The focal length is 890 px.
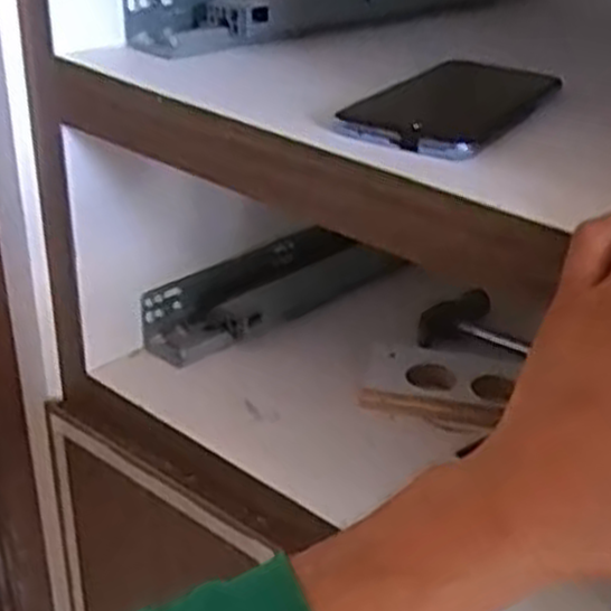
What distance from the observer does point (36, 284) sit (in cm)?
62.6

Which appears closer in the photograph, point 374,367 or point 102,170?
point 102,170

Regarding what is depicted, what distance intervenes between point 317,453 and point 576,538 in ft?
1.015

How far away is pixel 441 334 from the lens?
2.220 ft

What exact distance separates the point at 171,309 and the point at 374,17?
256 millimetres

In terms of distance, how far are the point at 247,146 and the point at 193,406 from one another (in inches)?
8.76

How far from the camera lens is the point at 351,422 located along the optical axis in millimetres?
597

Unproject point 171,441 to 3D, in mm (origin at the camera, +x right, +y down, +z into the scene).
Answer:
(-87, 89, 580)

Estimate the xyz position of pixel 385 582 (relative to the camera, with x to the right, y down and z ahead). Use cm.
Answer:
(2.5, 8.8, 27.5)

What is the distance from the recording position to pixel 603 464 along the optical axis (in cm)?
28.2

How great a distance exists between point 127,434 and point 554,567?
38.4 centimetres

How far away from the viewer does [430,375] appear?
619mm

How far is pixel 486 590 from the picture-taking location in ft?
0.918

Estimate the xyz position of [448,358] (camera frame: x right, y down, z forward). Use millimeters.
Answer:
(103, 39, 641)

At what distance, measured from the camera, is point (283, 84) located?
0.635 metres

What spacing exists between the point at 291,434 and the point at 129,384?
0.407 feet

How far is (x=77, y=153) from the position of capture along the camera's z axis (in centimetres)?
55.9

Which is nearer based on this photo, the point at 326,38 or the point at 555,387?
the point at 555,387

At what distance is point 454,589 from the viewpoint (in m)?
0.276

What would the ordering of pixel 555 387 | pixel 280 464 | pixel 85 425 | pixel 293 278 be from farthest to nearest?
pixel 293 278
pixel 85 425
pixel 280 464
pixel 555 387

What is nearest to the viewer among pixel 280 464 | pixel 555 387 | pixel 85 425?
pixel 555 387

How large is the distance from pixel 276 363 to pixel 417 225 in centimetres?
27.4

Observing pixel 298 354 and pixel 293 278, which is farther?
pixel 293 278
